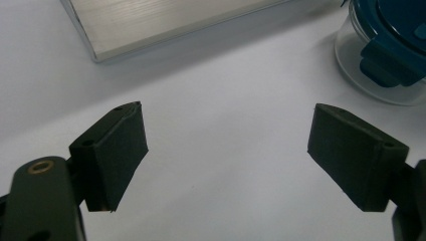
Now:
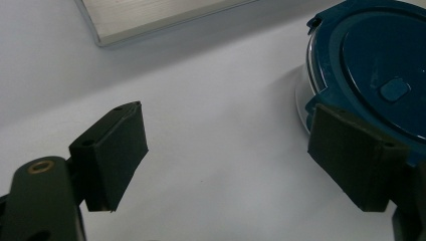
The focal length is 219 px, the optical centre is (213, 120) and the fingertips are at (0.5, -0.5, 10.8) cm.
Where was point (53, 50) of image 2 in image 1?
[51, 67]
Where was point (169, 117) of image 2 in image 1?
[168, 123]
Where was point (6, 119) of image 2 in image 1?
[6, 133]
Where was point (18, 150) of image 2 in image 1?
[19, 161]
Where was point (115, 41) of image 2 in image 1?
[111, 57]
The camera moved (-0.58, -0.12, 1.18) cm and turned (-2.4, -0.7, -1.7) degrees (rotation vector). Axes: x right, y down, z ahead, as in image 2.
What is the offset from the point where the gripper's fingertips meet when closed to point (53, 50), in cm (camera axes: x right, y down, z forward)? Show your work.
In image 1: (51, 67)
Lens distortion: small
Corrected for the turn = (51, 67) rotated by (2.4, 0.7, 1.7) degrees = (55, 53)
Shift in y = 53 − 50 = 3 px, too small to triangulate
Depth ≈ 20.7 cm
Right of the camera ≈ -15.3 cm
Down from the camera ≈ -6.7 cm
From the fingertips = (right, down, depth) − fingertips = (-15.3, -6.7, 20.7) − (0.5, -0.5, 10.8) = (-15.8, -6.2, 9.9) cm
Would closing now pinch that exact spot? no
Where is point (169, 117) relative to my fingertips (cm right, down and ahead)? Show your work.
In image 1: (168, 123)
Lens distortion: small
Corrected for the turn = (168, 123) rotated by (2.4, 0.7, 1.7) degrees = (171, 113)
Shift in y = 113 − 117 = -4 px, too small to triangulate
Depth ≈ 19.1 cm
Right of the camera = (x − centre x) × depth ÷ focal length = (169 − 213) × 19.1 ÷ 219 = -3.8 cm
Down from the camera = (y − centre y) × depth ÷ focal length = (117 − 120) × 19.1 ÷ 219 = -0.3 cm
From the fingertips = (right, down, depth) − fingertips = (-3.8, -0.3, 19.1) − (0.5, -0.5, 10.8) = (-4.3, 0.2, 8.3) cm
Would closing now pinch that exact spot? no
